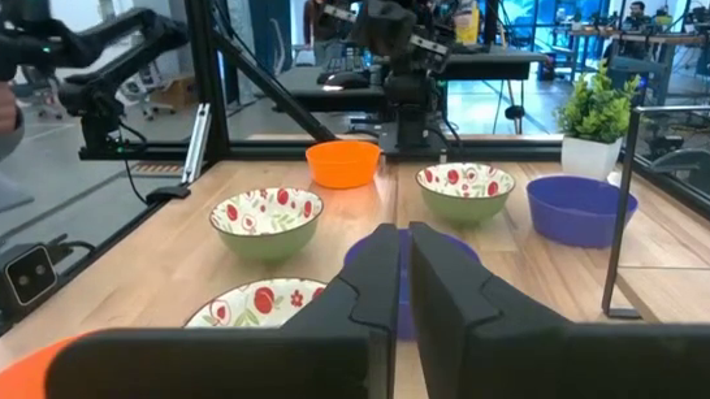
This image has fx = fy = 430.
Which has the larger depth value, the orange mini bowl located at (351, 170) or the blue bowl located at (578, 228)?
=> the orange mini bowl
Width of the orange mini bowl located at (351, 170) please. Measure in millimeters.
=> approximately 101 mm
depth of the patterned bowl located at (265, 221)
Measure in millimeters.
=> approximately 489 mm
